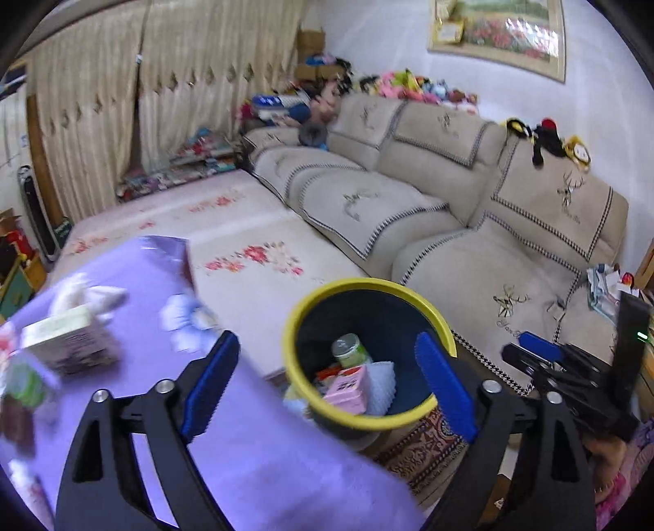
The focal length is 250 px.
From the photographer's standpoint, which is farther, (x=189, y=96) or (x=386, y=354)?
(x=189, y=96)

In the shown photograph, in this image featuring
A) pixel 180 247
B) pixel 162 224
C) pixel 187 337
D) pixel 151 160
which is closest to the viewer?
pixel 187 337

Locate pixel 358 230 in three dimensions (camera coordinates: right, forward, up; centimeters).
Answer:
(13.9, 103.7, 16.1)

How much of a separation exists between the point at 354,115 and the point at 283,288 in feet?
4.767

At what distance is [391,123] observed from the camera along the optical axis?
56.86 inches

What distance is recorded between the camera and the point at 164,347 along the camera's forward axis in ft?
0.734

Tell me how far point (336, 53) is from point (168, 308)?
2762mm

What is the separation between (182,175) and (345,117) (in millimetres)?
1523

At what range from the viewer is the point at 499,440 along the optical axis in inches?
1.69

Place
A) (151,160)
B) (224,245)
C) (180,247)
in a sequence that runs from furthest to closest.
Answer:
(151,160) > (224,245) > (180,247)

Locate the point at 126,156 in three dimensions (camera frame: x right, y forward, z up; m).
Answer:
(-1.962, 1.722, 1.118)

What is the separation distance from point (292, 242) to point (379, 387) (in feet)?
3.373

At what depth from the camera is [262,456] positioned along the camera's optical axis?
0.522ft

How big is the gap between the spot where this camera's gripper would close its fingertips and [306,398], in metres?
0.162

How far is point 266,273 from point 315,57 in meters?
2.174

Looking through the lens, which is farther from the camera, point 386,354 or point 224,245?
point 224,245

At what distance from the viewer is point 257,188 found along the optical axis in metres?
1.836

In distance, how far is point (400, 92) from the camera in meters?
1.405

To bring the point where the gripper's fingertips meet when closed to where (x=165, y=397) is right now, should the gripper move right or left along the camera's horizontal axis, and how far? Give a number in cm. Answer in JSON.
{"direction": "left", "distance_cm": 4.9}

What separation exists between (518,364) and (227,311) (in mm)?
937

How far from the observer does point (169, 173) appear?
1915 mm

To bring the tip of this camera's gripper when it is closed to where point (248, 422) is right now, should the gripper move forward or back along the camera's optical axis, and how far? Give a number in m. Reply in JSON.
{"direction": "forward", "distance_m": 0.051}

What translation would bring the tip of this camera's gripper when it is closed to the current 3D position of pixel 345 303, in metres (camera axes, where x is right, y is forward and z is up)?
(0.033, 0.272, -0.020)

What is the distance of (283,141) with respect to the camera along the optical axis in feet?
5.870

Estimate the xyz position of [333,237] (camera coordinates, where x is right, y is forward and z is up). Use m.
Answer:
(0.043, 1.214, 0.153)

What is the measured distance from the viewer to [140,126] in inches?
66.48

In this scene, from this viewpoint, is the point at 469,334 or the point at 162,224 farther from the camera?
the point at 162,224
